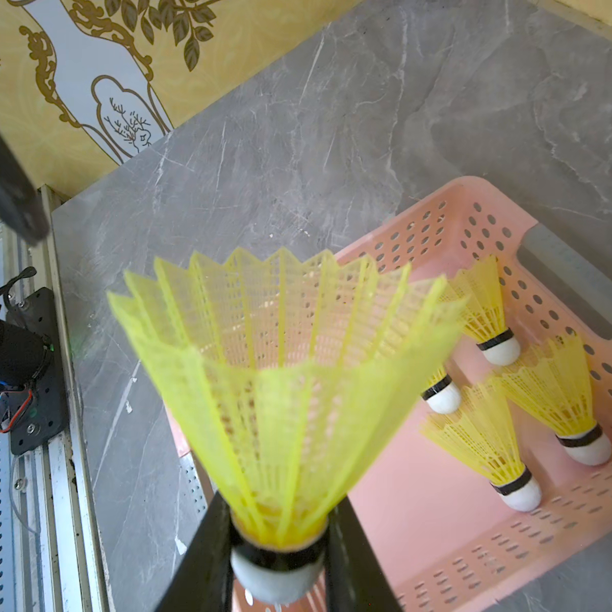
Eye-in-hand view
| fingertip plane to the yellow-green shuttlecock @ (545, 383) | 14 cm |
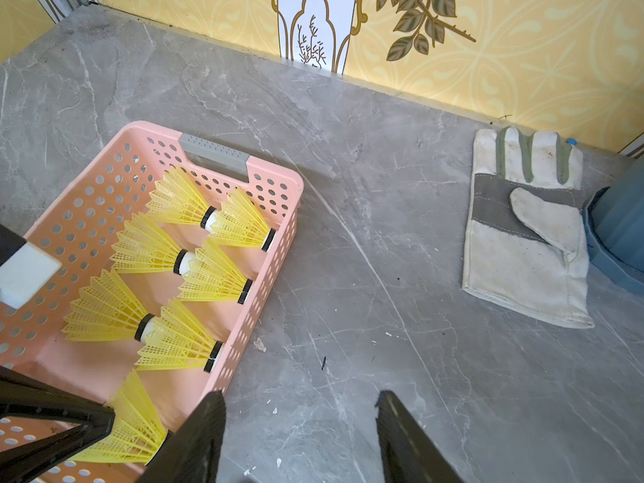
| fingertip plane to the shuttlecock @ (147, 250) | 19 cm |
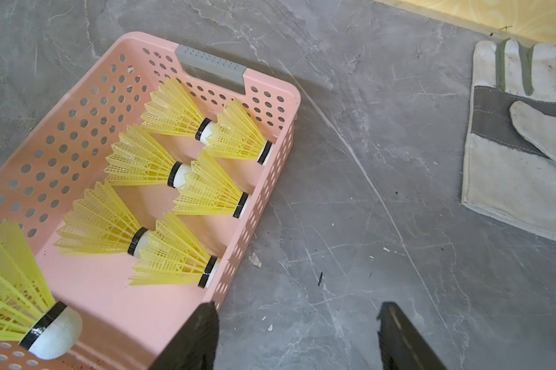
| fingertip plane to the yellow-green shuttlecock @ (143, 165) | 20 cm |
